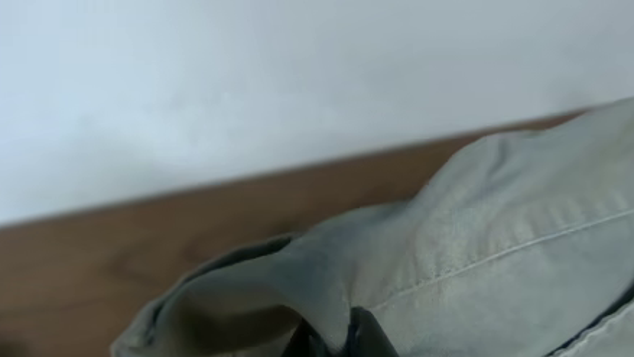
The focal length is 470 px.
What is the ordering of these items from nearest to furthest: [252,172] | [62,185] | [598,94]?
[62,185] < [252,172] < [598,94]

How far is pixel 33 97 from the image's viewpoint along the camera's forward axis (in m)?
0.485

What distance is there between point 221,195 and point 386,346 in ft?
1.892

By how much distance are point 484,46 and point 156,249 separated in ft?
1.634

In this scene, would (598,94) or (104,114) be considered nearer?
(104,114)

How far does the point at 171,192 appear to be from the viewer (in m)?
0.635

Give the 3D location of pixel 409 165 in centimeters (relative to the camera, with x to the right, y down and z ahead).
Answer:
(13.8, -2.0, 69.2)

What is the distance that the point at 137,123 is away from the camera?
546 mm

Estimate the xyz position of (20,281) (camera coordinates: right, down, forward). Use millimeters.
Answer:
(-329, 114, 538)

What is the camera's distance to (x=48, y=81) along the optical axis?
47.7 cm

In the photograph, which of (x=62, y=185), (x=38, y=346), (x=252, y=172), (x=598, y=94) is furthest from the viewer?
(x=598, y=94)

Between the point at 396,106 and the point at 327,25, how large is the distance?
0.584ft

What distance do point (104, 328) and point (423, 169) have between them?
456mm

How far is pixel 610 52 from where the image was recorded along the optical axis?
2.339 feet

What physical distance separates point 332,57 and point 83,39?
0.265 m

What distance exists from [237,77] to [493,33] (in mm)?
342

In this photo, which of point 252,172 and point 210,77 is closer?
point 210,77

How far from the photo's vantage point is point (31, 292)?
529 millimetres

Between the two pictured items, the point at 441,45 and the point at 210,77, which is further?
the point at 441,45

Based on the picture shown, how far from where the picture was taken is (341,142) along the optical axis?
672mm

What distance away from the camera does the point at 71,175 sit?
571 mm

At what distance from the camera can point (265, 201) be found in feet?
2.076

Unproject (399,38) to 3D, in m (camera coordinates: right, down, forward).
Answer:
(0.102, -0.173, 0.570)
